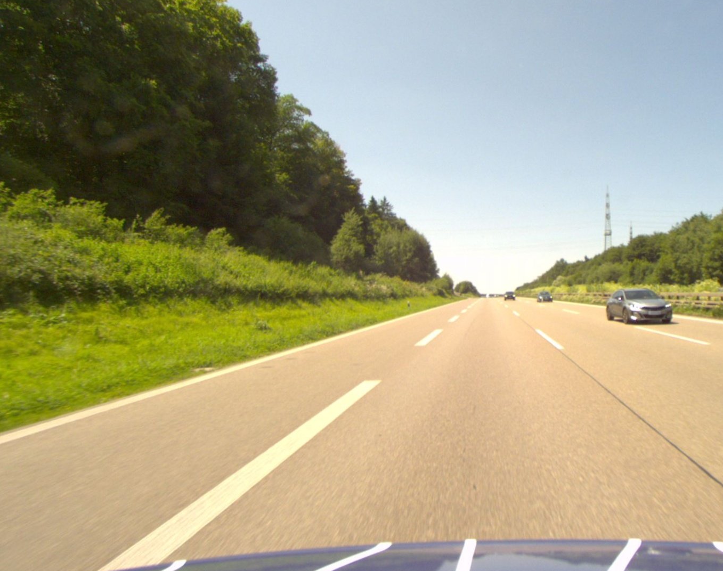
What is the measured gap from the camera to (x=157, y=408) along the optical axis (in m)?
8.53

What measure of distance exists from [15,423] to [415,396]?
18.2ft

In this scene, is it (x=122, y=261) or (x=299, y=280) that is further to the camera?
(x=299, y=280)

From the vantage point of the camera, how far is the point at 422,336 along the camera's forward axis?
1832 centimetres

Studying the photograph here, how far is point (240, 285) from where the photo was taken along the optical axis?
81.0 ft

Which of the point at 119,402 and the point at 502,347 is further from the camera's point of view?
the point at 502,347

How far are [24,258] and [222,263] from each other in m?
11.5

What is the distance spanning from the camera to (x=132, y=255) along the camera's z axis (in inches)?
844

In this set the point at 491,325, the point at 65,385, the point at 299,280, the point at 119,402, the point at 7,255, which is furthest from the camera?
the point at 299,280

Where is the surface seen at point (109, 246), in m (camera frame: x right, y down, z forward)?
(-8.78, -1.39, 20.56)

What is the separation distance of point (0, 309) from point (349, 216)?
68.1m

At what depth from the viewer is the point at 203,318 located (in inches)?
784

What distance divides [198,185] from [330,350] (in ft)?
110

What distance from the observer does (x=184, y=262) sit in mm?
23599

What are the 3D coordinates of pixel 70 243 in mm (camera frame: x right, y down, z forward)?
(-9159, -1350, 18795)

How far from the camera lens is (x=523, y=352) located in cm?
1197

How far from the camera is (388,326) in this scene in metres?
25.4

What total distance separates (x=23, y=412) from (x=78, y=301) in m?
8.67

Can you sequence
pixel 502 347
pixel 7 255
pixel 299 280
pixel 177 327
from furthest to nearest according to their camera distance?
1. pixel 299 280
2. pixel 177 327
3. pixel 7 255
4. pixel 502 347

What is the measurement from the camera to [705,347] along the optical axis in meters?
10.9

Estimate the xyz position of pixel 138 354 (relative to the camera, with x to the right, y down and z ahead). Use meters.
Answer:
(-5.41, 1.80, 14.10)

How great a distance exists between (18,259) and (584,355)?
15061mm

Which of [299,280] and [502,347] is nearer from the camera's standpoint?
[502,347]
